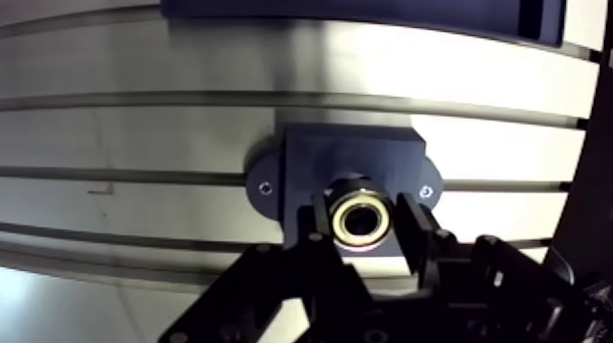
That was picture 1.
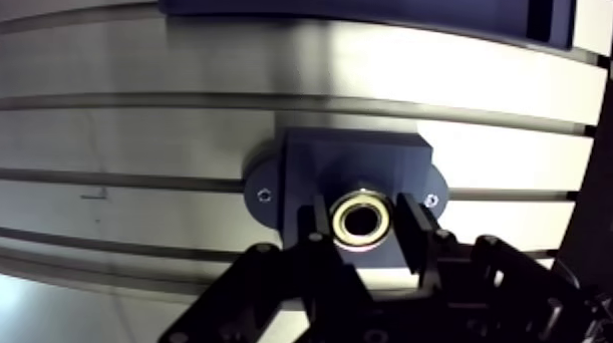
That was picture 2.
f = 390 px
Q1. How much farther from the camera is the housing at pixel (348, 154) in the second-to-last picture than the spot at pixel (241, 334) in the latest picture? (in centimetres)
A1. 9.8

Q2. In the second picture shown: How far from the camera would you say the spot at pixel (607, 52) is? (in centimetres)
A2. 19.3

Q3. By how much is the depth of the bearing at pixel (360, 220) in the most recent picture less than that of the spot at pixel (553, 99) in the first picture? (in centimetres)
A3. 3.1

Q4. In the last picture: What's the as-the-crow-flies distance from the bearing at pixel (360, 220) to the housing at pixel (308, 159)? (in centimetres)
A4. 3.8

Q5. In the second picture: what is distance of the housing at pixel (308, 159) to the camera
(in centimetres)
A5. 18.7

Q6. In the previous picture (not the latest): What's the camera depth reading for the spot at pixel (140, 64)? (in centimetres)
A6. 19.6

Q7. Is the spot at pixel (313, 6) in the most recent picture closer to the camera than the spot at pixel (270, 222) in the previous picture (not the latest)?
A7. Yes.

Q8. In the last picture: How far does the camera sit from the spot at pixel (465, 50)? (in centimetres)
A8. 19.4

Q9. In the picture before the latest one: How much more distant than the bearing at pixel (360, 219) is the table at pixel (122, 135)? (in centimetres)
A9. 2.9

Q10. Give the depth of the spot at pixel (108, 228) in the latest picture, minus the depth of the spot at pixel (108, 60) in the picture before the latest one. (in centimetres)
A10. 3.3

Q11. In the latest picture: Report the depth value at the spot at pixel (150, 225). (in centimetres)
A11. 22.6

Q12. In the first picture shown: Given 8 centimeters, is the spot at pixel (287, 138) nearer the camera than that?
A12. No.

